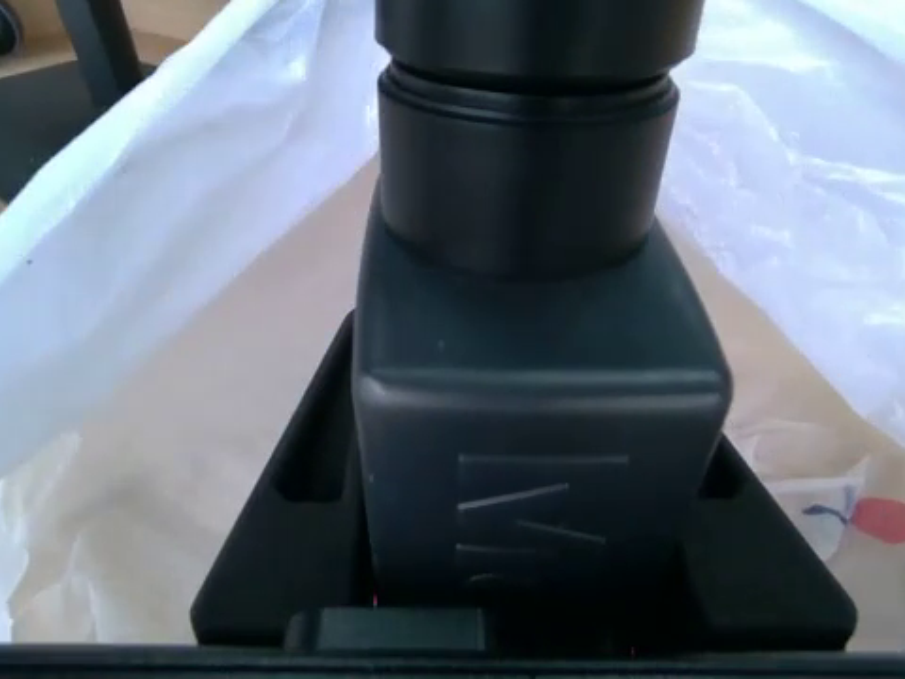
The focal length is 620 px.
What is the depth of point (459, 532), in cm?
6.8
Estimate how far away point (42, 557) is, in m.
0.191
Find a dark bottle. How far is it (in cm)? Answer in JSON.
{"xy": [543, 374], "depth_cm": 5.8}
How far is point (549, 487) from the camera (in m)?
0.063
